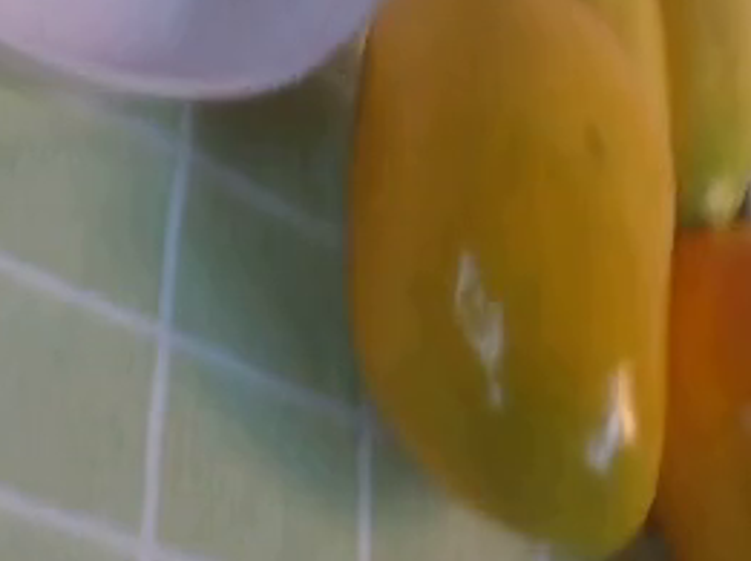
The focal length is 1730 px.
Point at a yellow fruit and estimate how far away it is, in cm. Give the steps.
Position in the image: (510, 194)
Edges: (350, 248), (667, 260)
Size in pixels = √((667 - 350)² + (260 - 248)²) = 317 px
Actual size ≈ 5.7 cm
Depth = focal length · actual size / size in pixels = 1730 · 5.7 / 317 = 31.1 cm
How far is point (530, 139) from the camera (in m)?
0.31
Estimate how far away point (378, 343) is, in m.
0.31
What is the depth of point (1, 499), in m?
0.26
